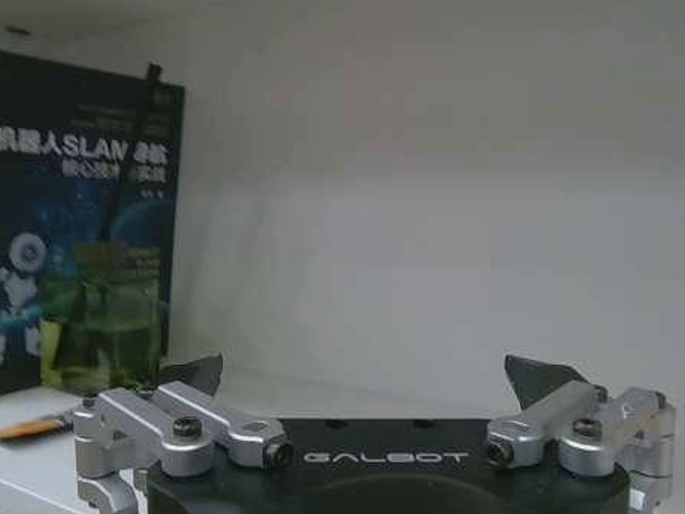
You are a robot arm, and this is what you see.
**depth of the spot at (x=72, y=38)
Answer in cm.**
61.7

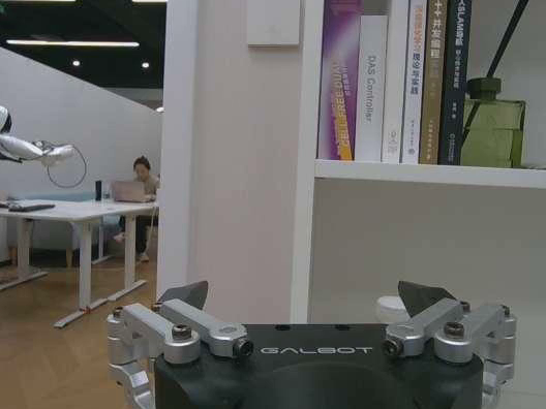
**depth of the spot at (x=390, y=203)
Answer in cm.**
63.6

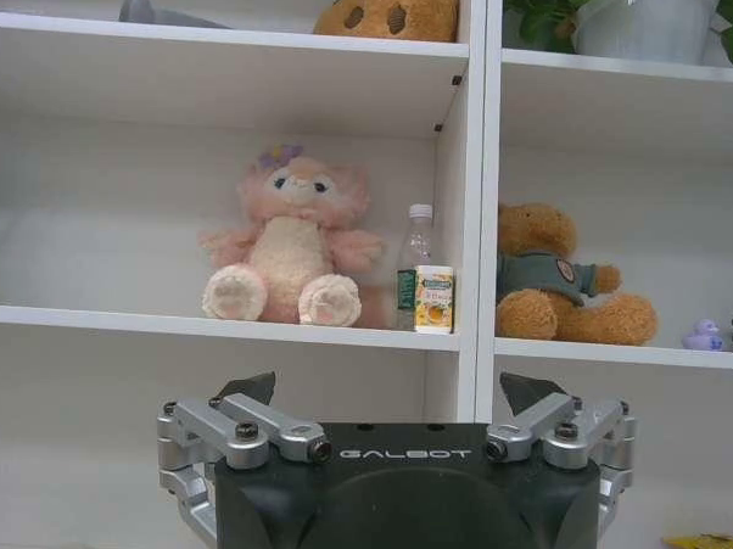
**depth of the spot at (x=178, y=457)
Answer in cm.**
15.8

